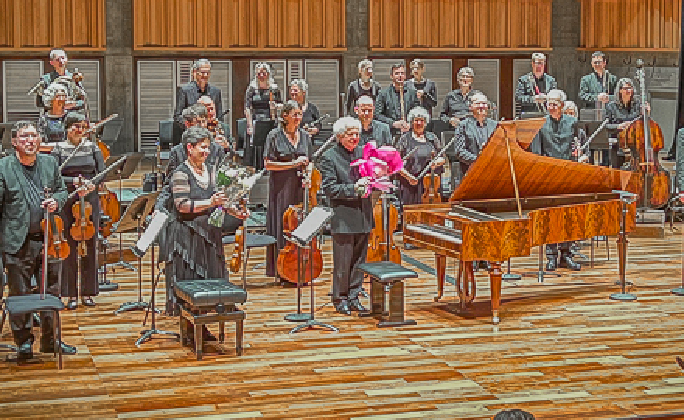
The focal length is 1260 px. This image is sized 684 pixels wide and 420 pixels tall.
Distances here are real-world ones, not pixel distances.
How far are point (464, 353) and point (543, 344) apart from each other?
620mm

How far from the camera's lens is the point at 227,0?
17.0m

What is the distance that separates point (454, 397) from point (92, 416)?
2.12 metres

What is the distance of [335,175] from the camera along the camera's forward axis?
31.0ft

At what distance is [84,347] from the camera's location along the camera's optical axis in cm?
870

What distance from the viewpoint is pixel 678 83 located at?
15.2 metres

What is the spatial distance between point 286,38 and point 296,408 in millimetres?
10609

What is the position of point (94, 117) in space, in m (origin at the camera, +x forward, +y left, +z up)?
(16.86, 3.32, 1.24)

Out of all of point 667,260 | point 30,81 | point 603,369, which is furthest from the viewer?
point 30,81

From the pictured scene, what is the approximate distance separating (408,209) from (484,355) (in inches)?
58.9

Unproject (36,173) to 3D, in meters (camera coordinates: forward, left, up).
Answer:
(8.35, 2.02, 0.24)

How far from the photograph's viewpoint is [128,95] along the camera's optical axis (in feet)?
55.2

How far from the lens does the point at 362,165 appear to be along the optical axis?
9.45 meters

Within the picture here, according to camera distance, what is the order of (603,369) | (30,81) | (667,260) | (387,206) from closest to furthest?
(603,369) → (387,206) → (667,260) → (30,81)

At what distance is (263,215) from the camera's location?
12.9 m

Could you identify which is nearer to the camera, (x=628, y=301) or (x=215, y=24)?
(x=628, y=301)

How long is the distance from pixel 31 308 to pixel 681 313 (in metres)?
4.89

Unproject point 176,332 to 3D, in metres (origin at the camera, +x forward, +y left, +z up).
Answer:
(9.11, 1.19, -0.88)

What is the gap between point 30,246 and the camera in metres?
8.24

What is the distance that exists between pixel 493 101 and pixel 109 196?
30.2 feet

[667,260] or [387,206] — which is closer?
[387,206]

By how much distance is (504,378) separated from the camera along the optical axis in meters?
7.95

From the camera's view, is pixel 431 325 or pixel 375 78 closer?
pixel 431 325
